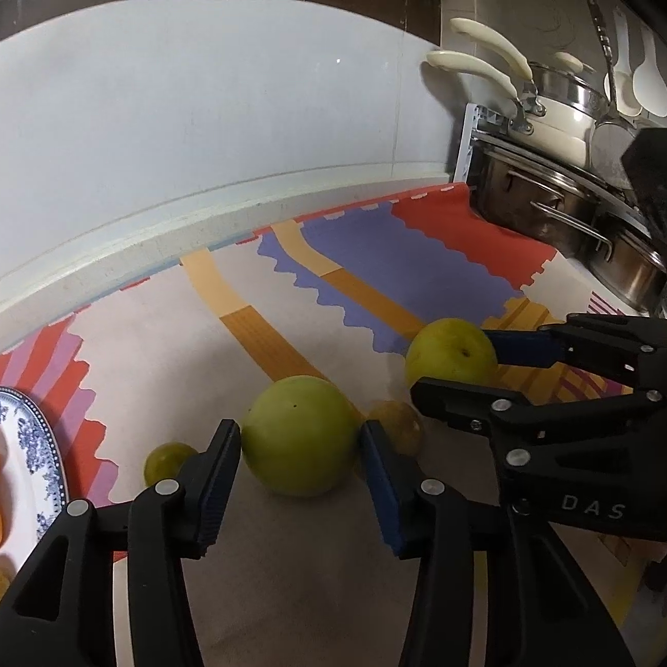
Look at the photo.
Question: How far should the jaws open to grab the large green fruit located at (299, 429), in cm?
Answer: about 4.2 cm

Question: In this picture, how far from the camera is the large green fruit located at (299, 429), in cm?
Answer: about 9.8 cm

